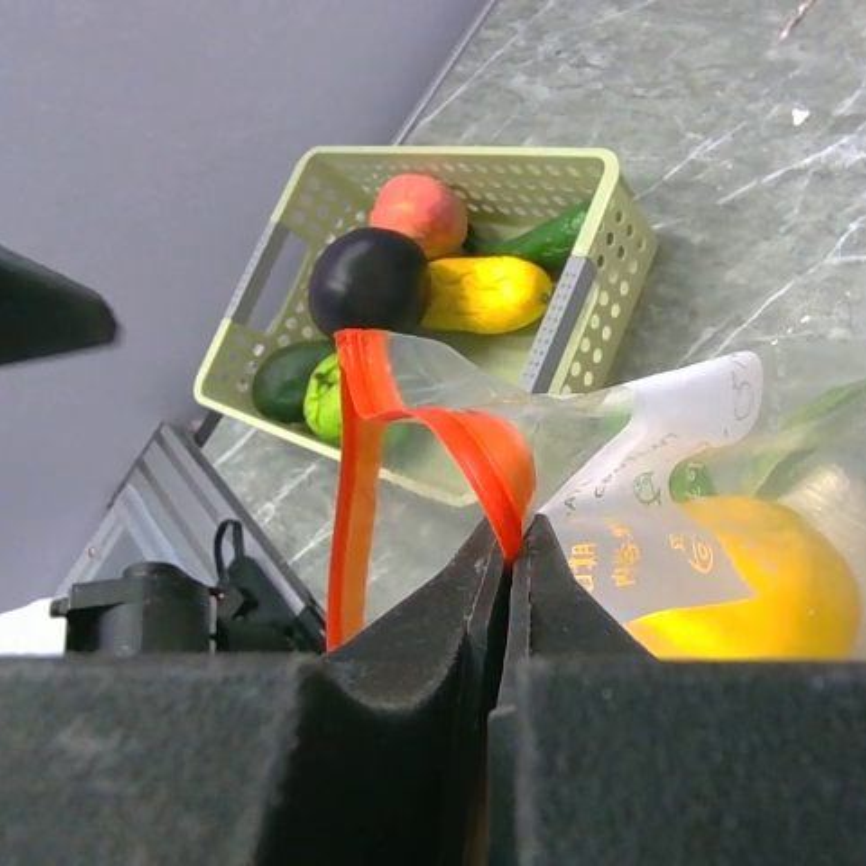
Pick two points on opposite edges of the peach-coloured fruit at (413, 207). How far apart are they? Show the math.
True span ~ 6.3 cm
Endpoints: (383, 190), (464, 237)
Apparent span = sqrt((464 - 383)**2 + (237 - 190)**2) = 94 px
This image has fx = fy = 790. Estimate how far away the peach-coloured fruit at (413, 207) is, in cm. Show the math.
Depth = focal length * true span / apparent span = 790 * 6.3 / 94 = 52.9 cm
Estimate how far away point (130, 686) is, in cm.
3.2
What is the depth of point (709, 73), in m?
0.517
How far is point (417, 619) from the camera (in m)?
0.091
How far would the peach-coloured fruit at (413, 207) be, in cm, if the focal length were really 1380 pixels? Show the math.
Depth = focal length * true span / apparent span = 1380 * 6.3 / 94 = 92.5 cm
